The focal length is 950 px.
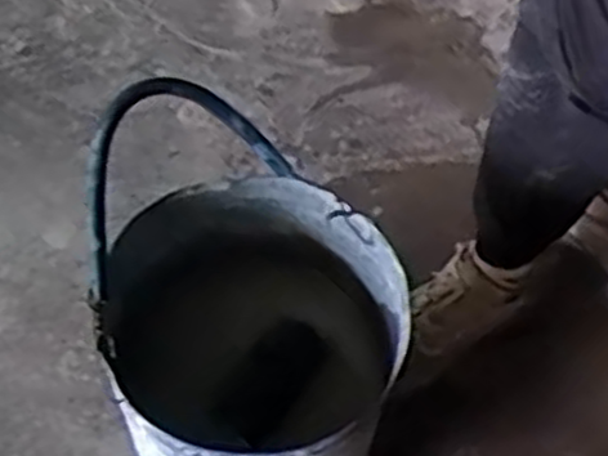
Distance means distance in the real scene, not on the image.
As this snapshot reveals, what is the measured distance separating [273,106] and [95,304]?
26.23 inches

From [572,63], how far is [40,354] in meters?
0.709

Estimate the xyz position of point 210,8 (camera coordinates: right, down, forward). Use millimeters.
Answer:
(-142, -334, 1469)

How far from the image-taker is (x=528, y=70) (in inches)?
33.96

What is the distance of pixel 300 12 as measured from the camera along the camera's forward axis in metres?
1.504

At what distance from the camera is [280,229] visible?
0.946 metres

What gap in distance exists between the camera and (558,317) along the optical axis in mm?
1210

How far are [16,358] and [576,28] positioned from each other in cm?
75.5

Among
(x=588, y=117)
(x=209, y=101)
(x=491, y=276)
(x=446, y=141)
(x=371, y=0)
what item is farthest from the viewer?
(x=371, y=0)

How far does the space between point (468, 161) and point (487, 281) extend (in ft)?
0.986

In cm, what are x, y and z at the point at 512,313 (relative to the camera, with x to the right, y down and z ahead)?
(25.8, 10.6, 118.1)

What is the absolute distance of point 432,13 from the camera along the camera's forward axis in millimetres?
1538

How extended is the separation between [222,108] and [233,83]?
620mm

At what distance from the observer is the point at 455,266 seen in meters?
1.141

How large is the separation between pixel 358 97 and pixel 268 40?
0.169m

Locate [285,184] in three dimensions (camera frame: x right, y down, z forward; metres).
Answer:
(-0.018, -0.041, 0.902)

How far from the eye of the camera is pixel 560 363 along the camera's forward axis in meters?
1.191

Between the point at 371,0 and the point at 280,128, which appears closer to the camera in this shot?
the point at 280,128

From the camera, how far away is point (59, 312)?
1.185 m

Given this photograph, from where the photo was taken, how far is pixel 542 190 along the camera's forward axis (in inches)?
38.70

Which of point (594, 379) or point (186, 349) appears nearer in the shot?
point (186, 349)

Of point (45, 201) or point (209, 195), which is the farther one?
point (45, 201)

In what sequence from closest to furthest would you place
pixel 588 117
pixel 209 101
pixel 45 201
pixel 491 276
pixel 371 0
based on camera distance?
pixel 209 101, pixel 588 117, pixel 491 276, pixel 45 201, pixel 371 0
